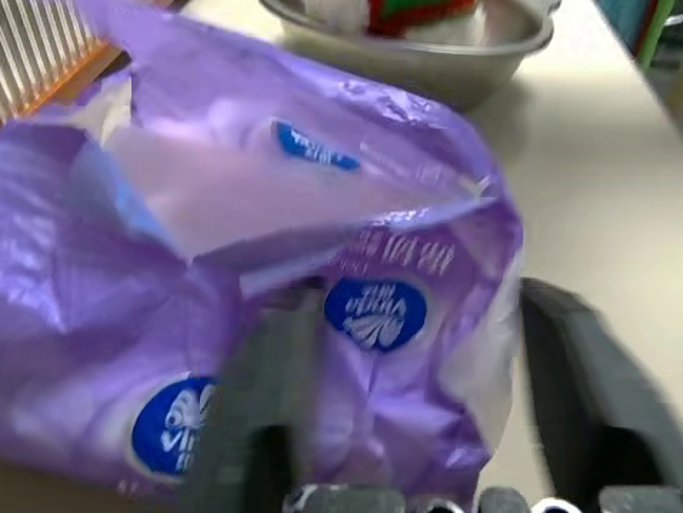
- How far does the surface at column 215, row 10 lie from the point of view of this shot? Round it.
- 36 cm
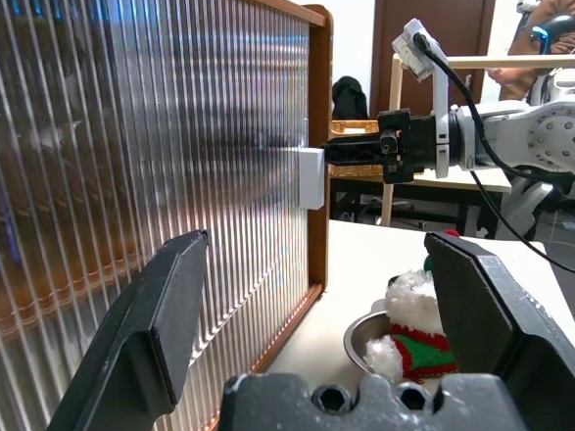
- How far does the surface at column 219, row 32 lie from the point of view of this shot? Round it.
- 23 cm
